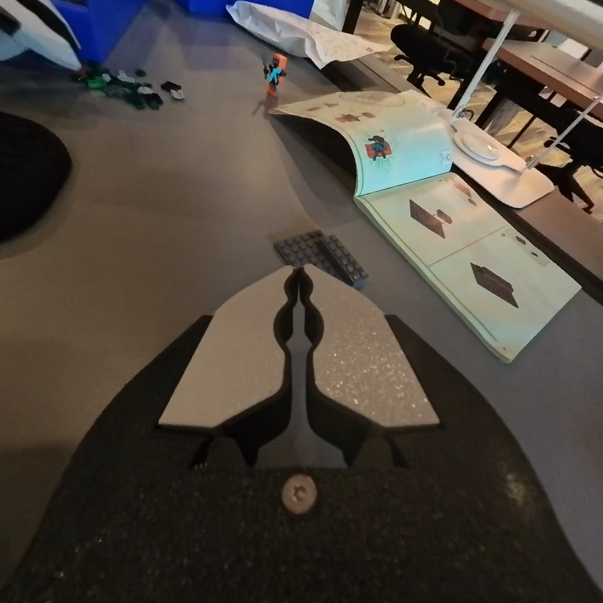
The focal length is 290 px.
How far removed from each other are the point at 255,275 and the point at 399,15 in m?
5.903

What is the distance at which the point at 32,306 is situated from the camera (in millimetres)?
168

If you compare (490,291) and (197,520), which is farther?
(490,291)

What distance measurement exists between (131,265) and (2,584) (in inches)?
6.11

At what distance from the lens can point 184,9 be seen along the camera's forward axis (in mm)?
455

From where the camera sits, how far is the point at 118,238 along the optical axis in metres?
0.206

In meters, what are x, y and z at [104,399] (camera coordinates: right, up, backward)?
(-0.103, -0.050, -0.155)

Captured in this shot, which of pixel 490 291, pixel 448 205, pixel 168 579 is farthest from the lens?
pixel 448 205

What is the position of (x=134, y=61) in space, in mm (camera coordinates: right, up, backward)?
(-200, 289, -336)

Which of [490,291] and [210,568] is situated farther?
[490,291]

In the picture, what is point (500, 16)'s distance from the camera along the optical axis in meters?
1.181

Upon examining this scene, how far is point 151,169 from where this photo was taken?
9.82 inches

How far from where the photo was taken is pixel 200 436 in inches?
2.51

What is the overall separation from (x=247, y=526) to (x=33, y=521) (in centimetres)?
14.1

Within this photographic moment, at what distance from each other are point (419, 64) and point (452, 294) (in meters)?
2.325

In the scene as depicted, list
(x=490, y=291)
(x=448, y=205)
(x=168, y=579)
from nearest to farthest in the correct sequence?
1. (x=168, y=579)
2. (x=490, y=291)
3. (x=448, y=205)

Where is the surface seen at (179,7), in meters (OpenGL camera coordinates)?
(-0.202, 0.486, -0.457)

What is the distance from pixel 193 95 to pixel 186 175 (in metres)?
0.148

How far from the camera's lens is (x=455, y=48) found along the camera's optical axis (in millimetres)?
1416

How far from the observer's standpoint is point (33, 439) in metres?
0.139

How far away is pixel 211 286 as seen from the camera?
0.205m

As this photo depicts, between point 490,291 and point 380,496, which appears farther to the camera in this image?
point 490,291

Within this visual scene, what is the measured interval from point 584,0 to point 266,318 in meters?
0.473
